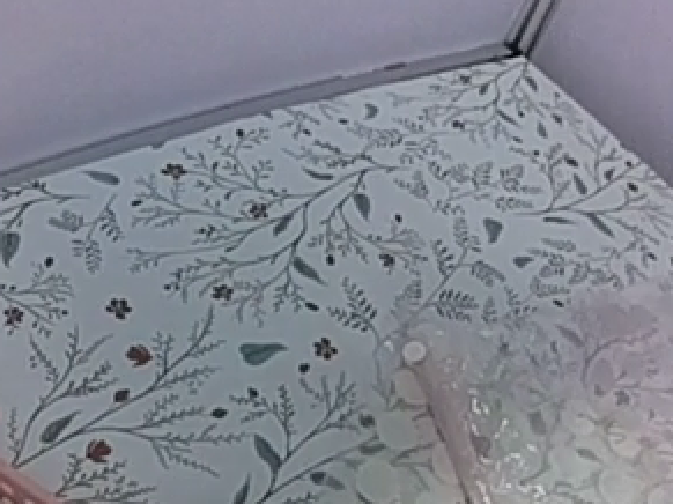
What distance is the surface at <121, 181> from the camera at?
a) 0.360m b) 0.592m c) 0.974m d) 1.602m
b) 0.592m
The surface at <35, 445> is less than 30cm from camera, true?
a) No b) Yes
a) No
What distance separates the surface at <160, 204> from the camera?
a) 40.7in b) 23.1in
b) 23.1in
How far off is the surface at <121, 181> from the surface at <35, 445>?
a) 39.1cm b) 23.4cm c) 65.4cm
b) 23.4cm
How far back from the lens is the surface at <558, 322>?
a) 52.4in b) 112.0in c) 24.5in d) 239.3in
c) 24.5in
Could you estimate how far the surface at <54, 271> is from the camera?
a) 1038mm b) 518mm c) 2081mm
b) 518mm
